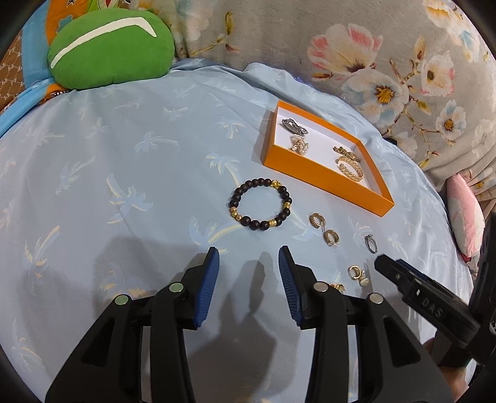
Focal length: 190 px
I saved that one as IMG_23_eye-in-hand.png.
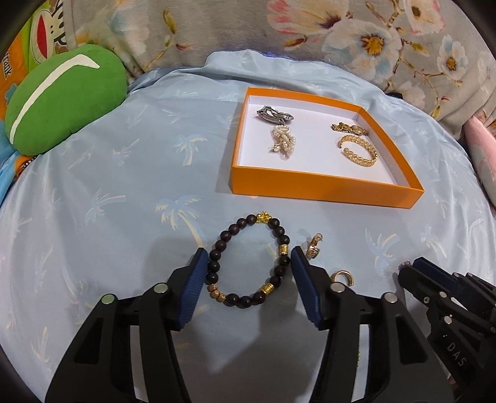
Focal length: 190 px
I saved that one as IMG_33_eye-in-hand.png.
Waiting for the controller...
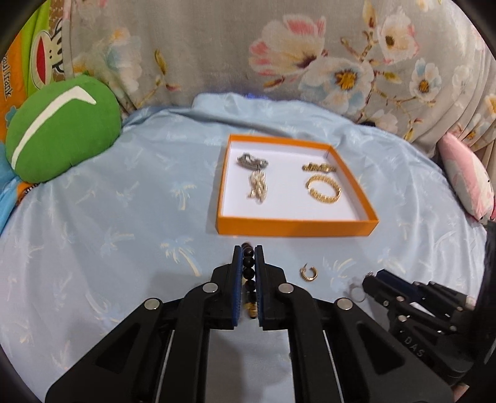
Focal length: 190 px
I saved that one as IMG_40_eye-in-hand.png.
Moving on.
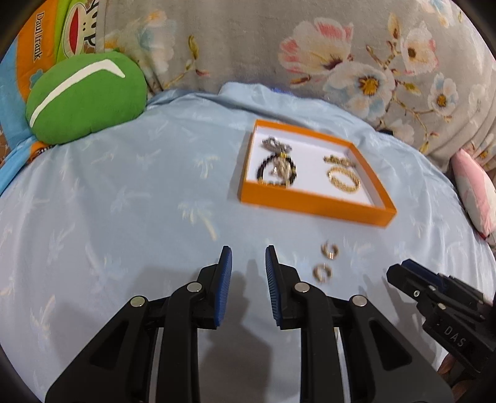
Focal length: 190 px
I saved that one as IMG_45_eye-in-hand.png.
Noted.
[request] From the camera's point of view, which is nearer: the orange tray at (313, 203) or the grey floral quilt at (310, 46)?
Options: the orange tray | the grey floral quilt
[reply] the orange tray
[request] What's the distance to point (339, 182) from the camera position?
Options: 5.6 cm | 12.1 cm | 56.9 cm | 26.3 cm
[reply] 26.3 cm
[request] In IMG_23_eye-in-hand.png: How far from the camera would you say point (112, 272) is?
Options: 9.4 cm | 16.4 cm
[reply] 9.4 cm
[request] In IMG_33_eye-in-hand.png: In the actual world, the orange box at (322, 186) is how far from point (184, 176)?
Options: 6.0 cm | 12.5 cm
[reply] 12.5 cm
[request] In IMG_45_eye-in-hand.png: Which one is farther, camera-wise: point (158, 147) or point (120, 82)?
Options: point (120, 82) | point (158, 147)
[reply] point (120, 82)
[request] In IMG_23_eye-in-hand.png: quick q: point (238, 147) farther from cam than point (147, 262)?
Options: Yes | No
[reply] Yes
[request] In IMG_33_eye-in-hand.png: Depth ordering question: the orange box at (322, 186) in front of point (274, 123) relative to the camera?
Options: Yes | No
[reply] Yes
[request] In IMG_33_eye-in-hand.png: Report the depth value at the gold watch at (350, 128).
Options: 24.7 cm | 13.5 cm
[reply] 24.7 cm
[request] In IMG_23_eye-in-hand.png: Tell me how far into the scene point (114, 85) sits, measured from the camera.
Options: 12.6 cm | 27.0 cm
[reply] 27.0 cm
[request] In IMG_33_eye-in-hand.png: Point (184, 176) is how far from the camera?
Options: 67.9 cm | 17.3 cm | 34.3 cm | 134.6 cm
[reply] 17.3 cm
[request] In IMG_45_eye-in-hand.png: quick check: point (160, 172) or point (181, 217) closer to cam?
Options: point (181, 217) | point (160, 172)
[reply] point (181, 217)
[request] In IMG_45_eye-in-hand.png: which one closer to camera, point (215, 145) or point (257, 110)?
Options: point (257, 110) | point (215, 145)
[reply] point (215, 145)
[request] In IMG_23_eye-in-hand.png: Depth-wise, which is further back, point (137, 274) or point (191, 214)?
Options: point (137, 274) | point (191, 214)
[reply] point (191, 214)
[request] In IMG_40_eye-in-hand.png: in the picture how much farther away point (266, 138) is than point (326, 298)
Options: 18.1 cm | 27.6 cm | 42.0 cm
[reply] 18.1 cm
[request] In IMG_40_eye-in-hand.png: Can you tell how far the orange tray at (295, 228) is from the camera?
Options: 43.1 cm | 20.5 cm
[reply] 20.5 cm
